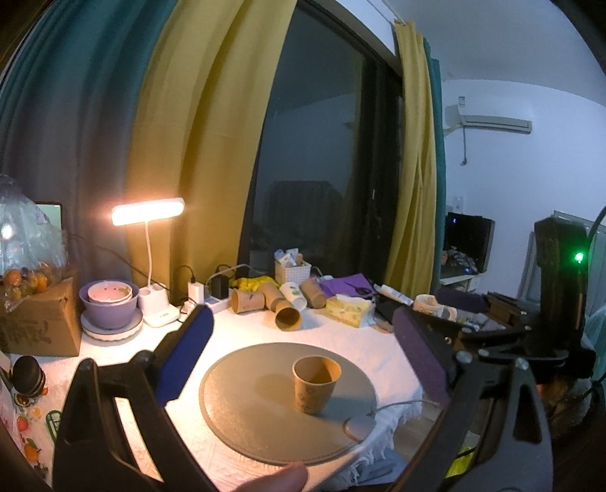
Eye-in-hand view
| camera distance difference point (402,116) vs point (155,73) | 89.7 centimetres |
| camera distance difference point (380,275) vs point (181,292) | 75.3 centimetres |
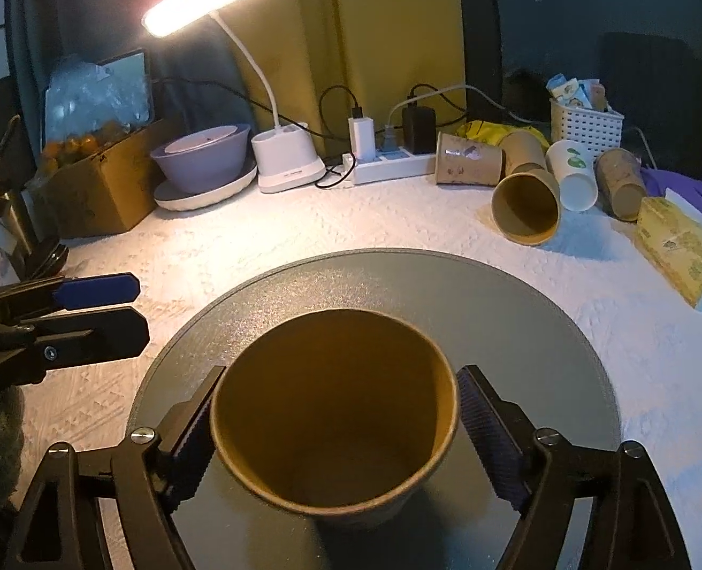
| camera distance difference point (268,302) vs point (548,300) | 3.9 centimetres |
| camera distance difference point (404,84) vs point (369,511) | 37.5 centimetres |
